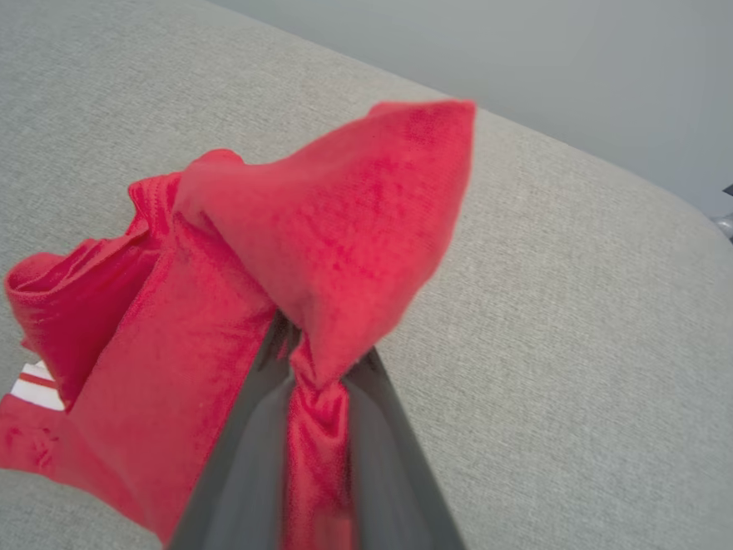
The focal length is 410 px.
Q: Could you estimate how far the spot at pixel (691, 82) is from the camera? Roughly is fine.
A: Close to 18 inches.
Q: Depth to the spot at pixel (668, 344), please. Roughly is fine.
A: The camera is 12 inches from the spot at pixel (668, 344).
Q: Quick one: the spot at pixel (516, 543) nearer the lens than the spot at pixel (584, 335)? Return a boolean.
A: true
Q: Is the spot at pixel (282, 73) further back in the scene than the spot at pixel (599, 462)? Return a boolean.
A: true
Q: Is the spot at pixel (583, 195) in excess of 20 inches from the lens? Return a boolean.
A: false
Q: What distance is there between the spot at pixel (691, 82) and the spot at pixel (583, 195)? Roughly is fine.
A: approx 9 inches
